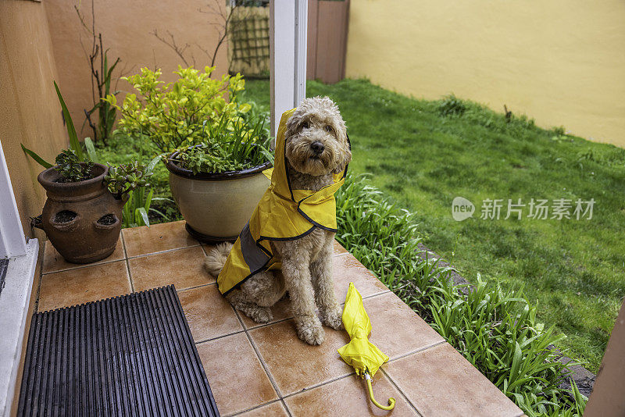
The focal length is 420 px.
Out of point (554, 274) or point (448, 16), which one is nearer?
point (554, 274)

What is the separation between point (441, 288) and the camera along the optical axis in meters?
2.80

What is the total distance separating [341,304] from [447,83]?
6599 millimetres

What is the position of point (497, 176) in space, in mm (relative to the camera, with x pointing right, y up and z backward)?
(2283, 391, -5148)

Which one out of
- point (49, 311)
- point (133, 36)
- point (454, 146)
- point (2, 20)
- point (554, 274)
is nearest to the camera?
point (49, 311)

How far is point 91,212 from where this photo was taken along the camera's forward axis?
102 inches

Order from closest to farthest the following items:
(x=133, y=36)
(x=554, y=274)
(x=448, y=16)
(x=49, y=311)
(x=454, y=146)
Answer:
1. (x=49, y=311)
2. (x=554, y=274)
3. (x=133, y=36)
4. (x=454, y=146)
5. (x=448, y=16)

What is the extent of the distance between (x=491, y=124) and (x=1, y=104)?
6.55 metres

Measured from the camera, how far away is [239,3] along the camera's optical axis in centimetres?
745

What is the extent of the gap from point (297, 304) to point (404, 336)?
24.0 inches

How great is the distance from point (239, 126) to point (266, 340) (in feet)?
5.15

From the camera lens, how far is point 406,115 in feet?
24.7

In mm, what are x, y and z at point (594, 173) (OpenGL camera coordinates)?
(3535, 436, -5230)

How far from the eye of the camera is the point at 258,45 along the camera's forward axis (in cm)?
927

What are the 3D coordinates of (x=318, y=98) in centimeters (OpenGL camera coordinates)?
(3, 52, -196)

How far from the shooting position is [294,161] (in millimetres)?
1926

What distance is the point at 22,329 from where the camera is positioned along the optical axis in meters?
1.88

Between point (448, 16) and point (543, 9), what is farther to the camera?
point (448, 16)

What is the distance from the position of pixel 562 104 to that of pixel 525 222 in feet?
10.5

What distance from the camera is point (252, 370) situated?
200 cm

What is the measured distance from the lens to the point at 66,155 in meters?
2.62

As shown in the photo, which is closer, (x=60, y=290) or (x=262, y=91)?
(x=60, y=290)

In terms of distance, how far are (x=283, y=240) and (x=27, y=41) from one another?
3014 mm
